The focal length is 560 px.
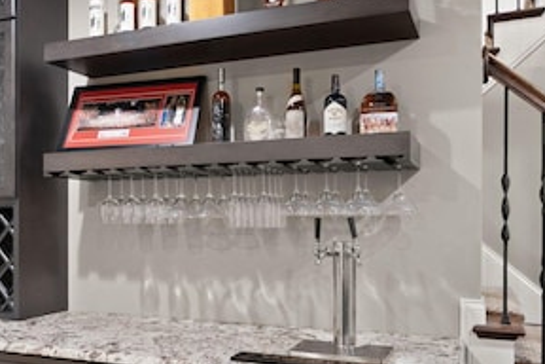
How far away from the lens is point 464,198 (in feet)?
7.01

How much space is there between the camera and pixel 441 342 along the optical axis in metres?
2.07

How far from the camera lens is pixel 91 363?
191 cm

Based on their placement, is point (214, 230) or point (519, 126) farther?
point (519, 126)

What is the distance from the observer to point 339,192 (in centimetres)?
229

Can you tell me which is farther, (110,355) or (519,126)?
(519,126)

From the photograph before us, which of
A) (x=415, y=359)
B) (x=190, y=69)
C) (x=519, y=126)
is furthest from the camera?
(x=519, y=126)

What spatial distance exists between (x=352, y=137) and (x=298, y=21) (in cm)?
48

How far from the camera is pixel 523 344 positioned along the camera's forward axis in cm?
245

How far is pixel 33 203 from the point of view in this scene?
2600 millimetres

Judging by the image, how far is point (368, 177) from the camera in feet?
7.43

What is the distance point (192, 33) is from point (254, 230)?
851 mm

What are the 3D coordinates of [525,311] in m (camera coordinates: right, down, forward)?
(1.37, 0.71, 3.02)

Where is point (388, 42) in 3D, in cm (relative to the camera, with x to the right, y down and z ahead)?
(46, -55, 227)

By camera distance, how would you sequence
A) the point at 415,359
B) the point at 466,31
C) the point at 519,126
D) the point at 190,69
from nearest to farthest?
1. the point at 415,359
2. the point at 466,31
3. the point at 190,69
4. the point at 519,126

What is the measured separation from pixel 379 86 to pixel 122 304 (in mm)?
1562

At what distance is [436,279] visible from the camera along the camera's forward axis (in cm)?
216

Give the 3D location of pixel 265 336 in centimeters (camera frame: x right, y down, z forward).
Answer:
(-3, 61, 219)

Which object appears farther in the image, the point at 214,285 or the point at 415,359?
the point at 214,285

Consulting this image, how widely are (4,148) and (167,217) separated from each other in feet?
2.95

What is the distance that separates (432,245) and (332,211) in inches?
17.7

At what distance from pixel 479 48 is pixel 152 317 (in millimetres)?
1804

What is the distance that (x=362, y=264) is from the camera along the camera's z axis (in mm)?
2273
